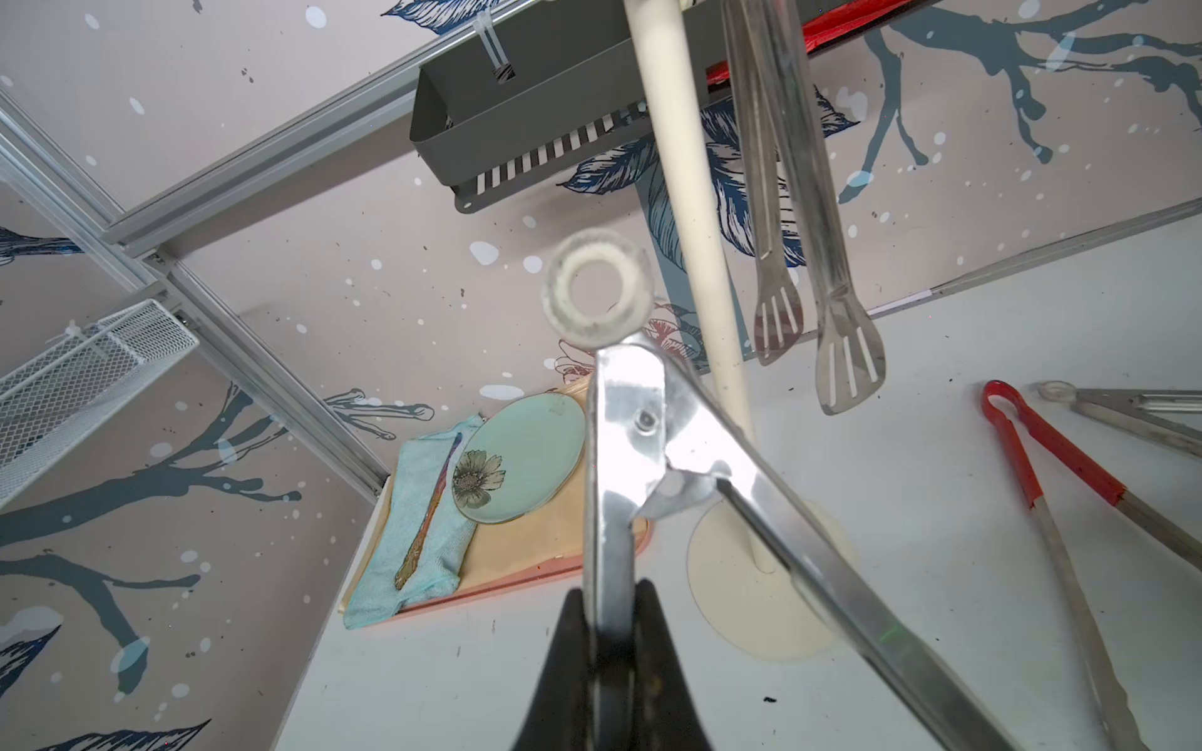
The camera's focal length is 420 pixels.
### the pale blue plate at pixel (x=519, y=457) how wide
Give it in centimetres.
19.7

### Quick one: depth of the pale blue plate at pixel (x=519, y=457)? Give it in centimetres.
57.1

